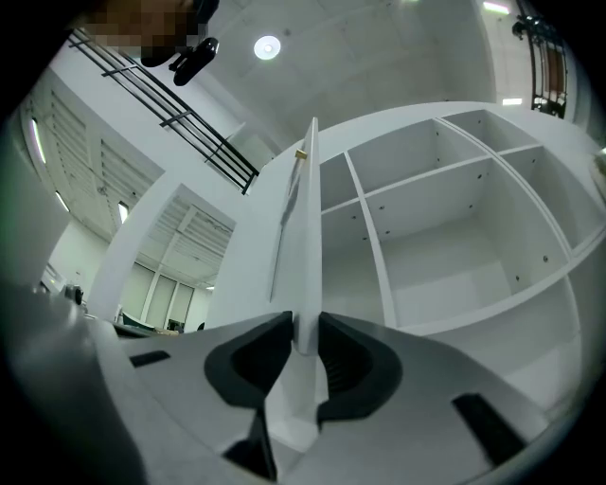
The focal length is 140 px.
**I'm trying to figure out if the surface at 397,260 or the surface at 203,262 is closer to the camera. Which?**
surface at 397,260

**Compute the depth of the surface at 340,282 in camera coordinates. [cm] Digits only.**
53.1

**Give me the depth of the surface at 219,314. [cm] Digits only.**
94.8

